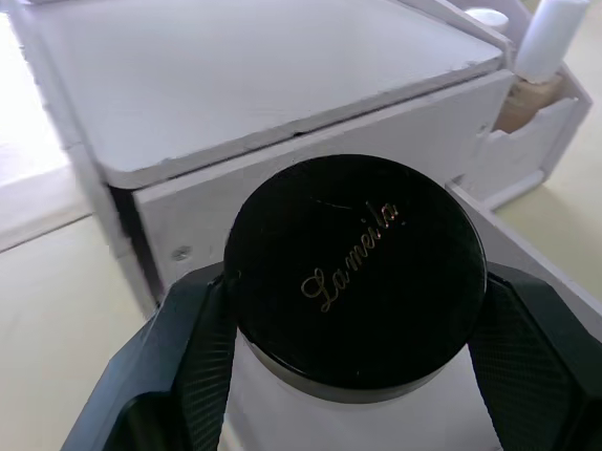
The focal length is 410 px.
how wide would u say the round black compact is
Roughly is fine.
It's about 5 centimetres across.
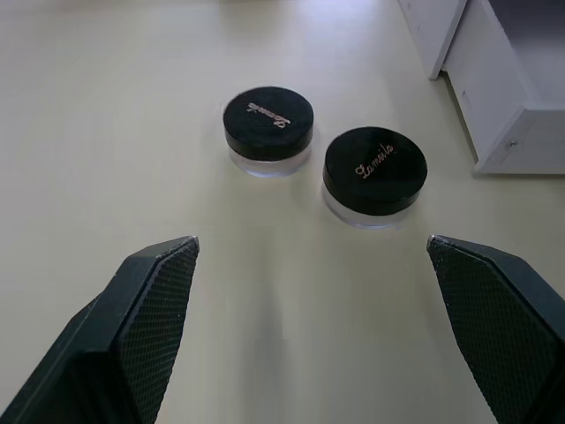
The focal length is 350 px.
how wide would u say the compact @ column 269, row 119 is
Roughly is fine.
It's about 5 centimetres across.
